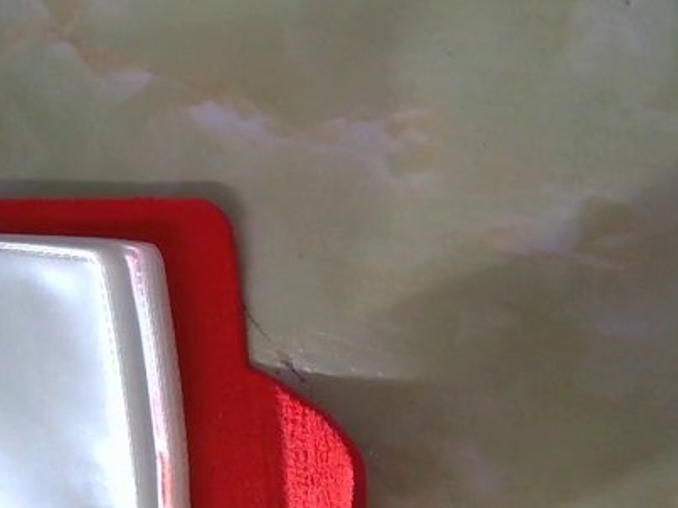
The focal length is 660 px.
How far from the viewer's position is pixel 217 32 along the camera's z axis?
0.107 metres

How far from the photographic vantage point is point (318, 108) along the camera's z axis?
102 mm

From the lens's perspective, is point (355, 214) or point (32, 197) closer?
point (355, 214)

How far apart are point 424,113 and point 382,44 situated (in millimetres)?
12

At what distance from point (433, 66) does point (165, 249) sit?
0.053m

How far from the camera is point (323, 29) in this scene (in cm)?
10.0

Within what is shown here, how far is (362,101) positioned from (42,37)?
62mm

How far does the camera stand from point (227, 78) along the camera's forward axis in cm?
10.7

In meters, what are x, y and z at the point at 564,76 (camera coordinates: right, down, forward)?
(0.030, -0.023, 0.088)

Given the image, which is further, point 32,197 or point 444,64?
point 32,197

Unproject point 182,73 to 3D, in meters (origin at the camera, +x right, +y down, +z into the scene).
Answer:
(-0.026, -0.029, 0.110)

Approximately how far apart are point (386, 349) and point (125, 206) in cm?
5.2

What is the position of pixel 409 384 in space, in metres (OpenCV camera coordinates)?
(0.011, 0.021, 0.103)

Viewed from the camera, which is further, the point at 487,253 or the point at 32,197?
the point at 32,197

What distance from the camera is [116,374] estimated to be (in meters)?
0.107

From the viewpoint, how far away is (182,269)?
0.369ft

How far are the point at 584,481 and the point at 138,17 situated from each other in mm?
102

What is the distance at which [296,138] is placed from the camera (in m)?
0.104

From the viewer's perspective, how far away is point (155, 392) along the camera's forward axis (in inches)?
4.30

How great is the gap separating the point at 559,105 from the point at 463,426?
4.9 centimetres

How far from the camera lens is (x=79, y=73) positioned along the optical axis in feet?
0.387
